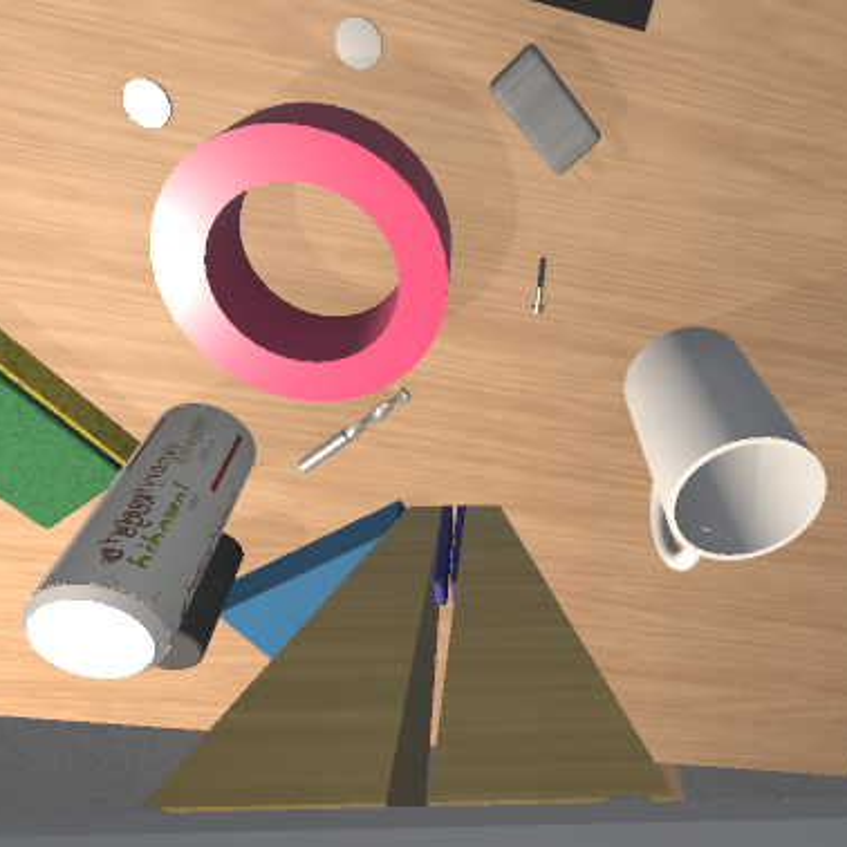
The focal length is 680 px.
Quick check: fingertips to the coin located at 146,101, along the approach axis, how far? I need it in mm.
227 millimetres

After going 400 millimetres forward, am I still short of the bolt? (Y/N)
N

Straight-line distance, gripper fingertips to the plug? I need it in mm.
212 millimetres

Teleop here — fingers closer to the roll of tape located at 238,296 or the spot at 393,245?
The spot at 393,245

